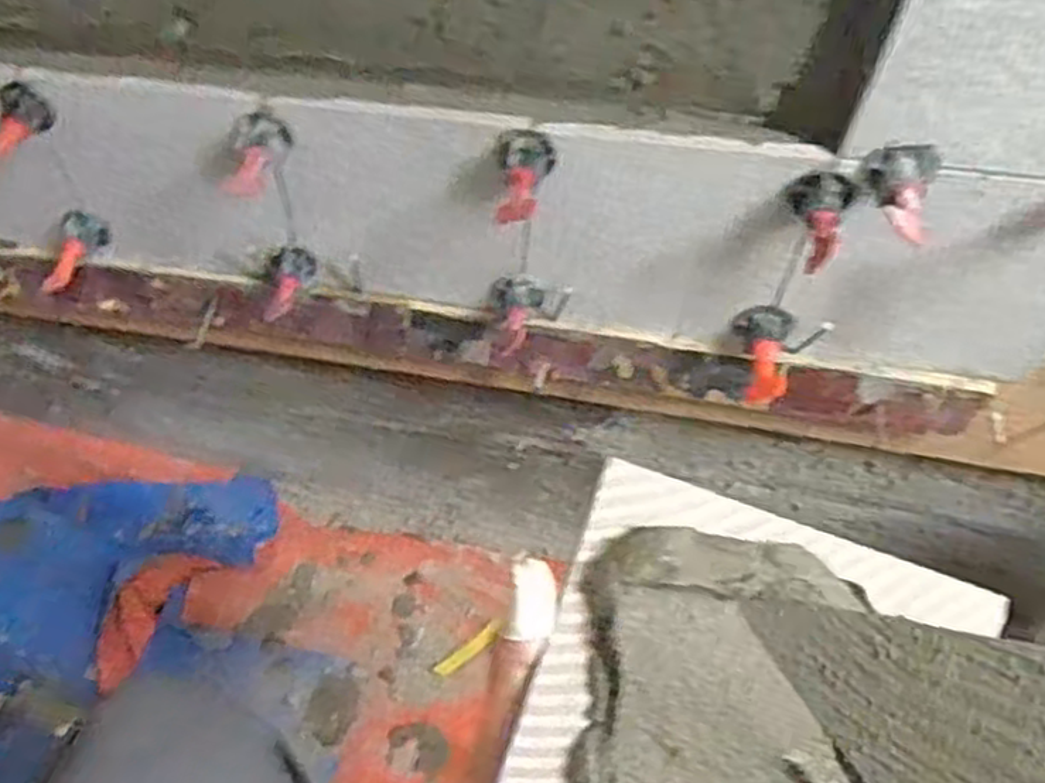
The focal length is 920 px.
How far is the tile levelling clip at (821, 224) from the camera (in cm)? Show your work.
Edges: (818, 169), (818, 272)
Physical size ≈ 5.2 cm
Size in pixels = 272 − 169 = 103 px
Depth = focal length × physical size / size in pixels = 920 × 5.2 / 103 = 46.4 cm
